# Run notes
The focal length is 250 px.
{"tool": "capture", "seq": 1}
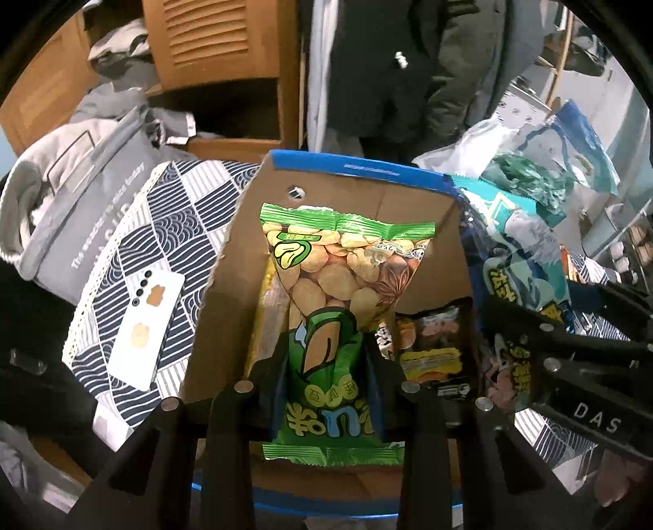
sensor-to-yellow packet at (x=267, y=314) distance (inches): 9.1
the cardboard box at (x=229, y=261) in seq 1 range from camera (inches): 7.3
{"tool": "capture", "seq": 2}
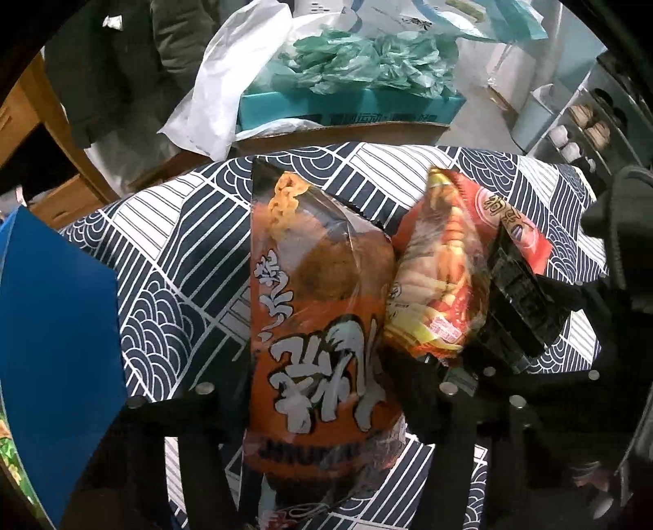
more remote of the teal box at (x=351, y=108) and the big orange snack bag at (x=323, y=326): teal box
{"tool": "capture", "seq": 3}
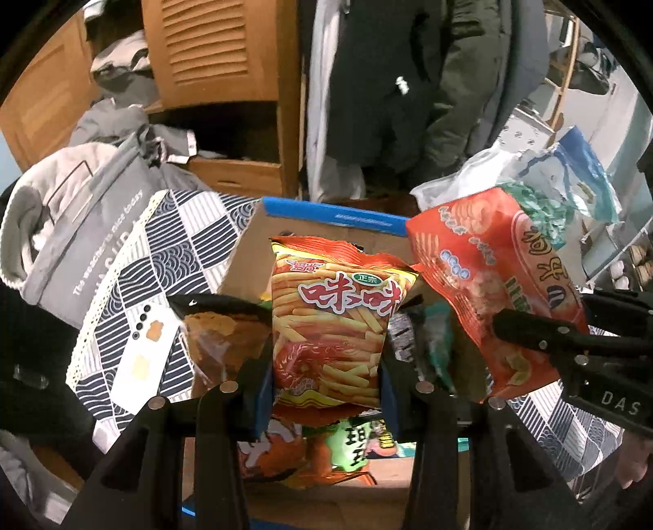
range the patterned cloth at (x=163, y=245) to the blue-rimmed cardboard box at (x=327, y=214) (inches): 10.8
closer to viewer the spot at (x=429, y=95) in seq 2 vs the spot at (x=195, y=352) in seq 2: spot at (x=195, y=352) in seq 2
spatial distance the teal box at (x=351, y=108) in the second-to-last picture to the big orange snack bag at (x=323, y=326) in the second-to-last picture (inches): 11.4
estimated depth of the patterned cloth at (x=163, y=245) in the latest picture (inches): 13.4
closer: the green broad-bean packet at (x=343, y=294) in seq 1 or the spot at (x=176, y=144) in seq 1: green broad-bean packet at (x=343, y=294) in seq 1
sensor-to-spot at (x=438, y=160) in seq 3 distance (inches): 17.2
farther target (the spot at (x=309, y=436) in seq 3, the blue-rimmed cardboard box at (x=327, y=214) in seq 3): blue-rimmed cardboard box at (x=327, y=214) in seq 3
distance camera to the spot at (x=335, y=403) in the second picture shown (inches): 3.1
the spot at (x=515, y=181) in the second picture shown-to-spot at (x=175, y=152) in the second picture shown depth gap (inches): 12.2
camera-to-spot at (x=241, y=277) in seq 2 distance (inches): 5.7
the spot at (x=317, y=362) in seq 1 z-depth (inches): 3.5
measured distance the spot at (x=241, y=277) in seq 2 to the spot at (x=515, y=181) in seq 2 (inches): 11.1
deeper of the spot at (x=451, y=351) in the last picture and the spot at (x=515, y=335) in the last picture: spot at (x=451, y=351) in the last picture
